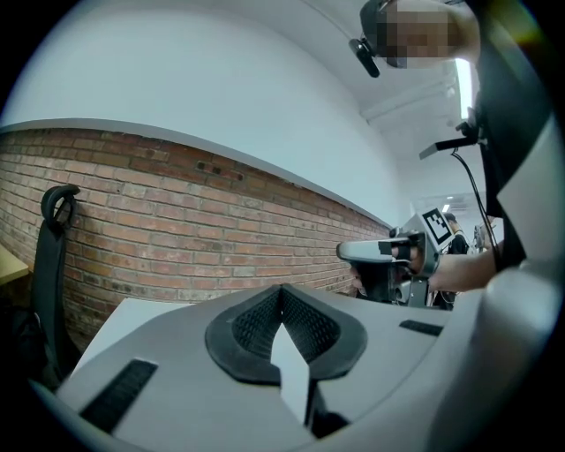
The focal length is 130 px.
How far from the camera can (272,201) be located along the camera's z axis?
28.32 inches

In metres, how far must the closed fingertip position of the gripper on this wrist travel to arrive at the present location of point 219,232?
0.535

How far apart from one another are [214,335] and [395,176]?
3299mm

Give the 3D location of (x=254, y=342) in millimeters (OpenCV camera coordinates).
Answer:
(-18, 79, 70)

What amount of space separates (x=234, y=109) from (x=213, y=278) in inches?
29.68

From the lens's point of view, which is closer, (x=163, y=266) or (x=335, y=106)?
(x=163, y=266)

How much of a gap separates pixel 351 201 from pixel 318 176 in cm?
41.5

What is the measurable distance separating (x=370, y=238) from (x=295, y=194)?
1303mm

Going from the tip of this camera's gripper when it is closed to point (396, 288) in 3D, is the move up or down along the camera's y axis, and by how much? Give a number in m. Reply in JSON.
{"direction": "down", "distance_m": 0.054}

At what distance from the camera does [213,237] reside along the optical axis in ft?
1.788

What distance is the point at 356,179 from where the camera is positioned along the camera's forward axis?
103.2 cm

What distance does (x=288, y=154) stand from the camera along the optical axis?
24.27 inches

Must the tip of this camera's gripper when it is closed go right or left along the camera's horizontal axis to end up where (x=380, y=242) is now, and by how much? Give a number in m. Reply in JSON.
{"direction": "right", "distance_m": 0.132}

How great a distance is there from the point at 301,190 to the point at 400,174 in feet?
10.649

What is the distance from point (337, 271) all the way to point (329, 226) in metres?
0.411

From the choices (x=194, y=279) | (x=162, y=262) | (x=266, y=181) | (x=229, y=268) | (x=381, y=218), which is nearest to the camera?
(x=162, y=262)

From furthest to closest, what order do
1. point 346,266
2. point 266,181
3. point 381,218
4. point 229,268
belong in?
point 381,218 → point 346,266 → point 266,181 → point 229,268

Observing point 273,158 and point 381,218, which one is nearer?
point 273,158

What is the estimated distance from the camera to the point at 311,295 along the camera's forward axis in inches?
3.42

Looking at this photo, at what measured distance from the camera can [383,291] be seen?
175 mm

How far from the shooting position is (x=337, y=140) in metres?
0.899

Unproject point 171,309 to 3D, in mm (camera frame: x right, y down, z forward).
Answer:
(-440, 344, 384)

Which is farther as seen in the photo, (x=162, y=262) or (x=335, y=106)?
(x=335, y=106)

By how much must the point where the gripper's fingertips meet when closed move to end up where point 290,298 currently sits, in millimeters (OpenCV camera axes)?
(-1, 3, -18)

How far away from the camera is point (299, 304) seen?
3.27 inches

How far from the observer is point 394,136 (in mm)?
1865

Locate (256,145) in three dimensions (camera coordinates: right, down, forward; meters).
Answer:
(-0.110, -0.335, 0.518)
